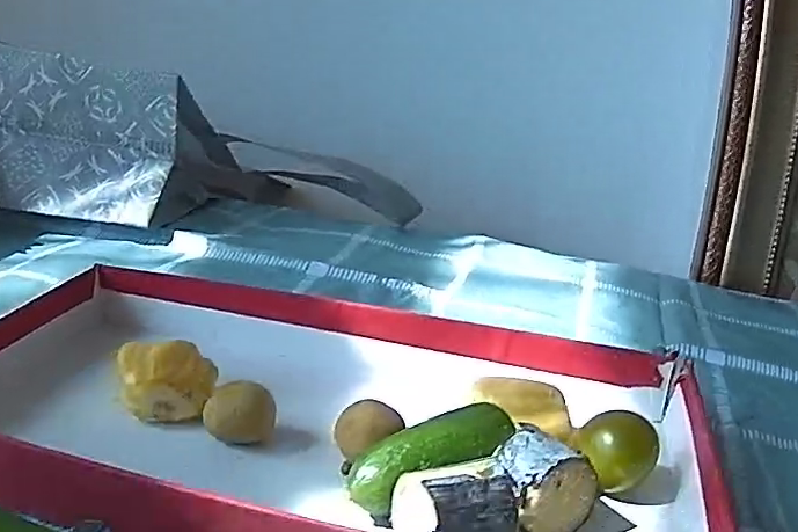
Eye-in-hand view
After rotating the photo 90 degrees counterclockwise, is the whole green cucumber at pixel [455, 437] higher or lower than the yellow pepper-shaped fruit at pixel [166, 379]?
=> higher
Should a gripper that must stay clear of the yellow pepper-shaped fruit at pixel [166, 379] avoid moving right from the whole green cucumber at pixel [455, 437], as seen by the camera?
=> no
